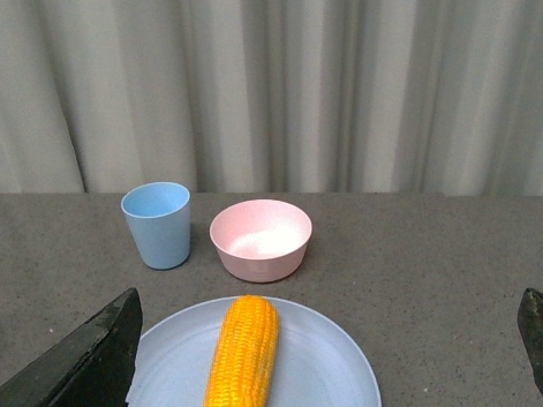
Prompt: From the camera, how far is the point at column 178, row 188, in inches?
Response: 21.9 inches

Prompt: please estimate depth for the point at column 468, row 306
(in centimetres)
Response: 48.6 centimetres

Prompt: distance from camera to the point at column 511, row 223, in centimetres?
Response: 62.1 centimetres

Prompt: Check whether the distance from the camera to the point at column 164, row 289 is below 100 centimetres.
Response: Yes

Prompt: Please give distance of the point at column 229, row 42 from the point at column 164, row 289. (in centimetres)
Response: 32.3 centimetres

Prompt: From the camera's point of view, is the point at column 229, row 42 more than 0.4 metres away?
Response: Yes

